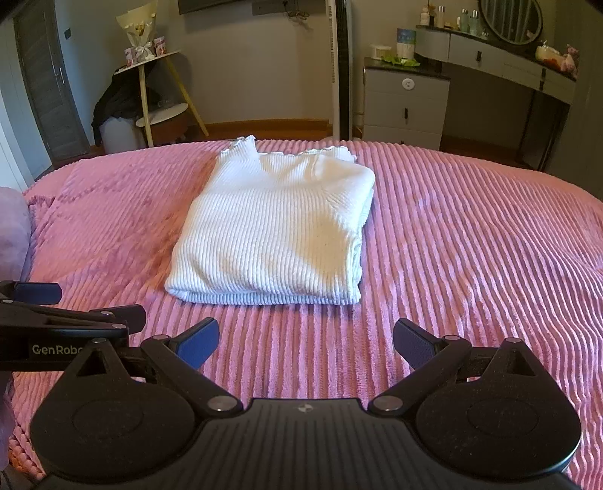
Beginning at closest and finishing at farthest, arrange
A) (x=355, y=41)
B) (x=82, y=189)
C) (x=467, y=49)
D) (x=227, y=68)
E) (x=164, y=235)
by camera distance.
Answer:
(x=164, y=235)
(x=82, y=189)
(x=467, y=49)
(x=355, y=41)
(x=227, y=68)

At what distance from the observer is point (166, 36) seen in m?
1.276

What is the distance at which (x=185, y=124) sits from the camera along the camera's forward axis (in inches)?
66.06

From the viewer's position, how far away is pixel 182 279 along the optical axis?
0.256 meters

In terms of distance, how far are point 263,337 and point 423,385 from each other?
0.657 ft

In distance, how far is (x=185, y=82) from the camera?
5.080 ft

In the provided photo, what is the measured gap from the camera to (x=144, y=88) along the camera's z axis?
128.0cm

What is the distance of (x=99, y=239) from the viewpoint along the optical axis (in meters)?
0.369

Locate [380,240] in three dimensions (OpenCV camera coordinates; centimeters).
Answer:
(8.5, -2.0, 31.1)

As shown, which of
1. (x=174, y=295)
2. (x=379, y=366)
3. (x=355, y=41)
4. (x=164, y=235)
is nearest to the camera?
(x=379, y=366)

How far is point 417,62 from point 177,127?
1531mm

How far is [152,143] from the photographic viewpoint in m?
1.563

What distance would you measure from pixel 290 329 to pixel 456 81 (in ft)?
5.709

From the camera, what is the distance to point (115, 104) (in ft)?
4.418

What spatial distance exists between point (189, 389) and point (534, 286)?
0.370 m

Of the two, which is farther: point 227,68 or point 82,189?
point 227,68

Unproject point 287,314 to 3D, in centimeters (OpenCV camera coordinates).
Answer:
(-1.6, 5.2, 25.7)

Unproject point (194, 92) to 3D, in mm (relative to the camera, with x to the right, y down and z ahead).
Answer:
(-774, -1156, 1610)

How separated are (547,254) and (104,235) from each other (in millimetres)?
680

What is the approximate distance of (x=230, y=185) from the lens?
32.5 cm

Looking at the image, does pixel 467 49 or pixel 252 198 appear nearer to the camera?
pixel 252 198

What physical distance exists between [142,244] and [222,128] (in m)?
1.741

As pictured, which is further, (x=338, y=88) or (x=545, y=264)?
(x=338, y=88)
